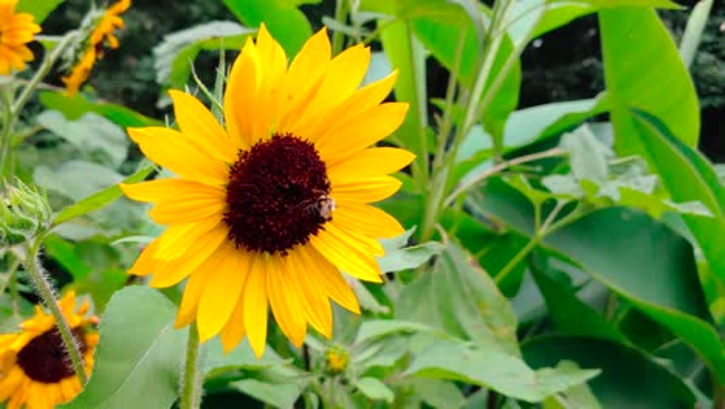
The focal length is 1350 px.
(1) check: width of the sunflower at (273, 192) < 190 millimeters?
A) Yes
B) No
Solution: A
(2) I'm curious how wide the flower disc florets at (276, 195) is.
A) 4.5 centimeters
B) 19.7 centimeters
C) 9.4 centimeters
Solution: A
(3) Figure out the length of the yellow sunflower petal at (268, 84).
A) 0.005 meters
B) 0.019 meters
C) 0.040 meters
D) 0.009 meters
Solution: C
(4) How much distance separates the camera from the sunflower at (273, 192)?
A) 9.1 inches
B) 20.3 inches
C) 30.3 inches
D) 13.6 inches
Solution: B
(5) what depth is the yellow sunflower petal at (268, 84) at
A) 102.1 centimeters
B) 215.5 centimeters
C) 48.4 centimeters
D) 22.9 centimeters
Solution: C
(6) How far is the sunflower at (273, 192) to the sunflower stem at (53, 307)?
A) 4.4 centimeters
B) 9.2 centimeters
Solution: B
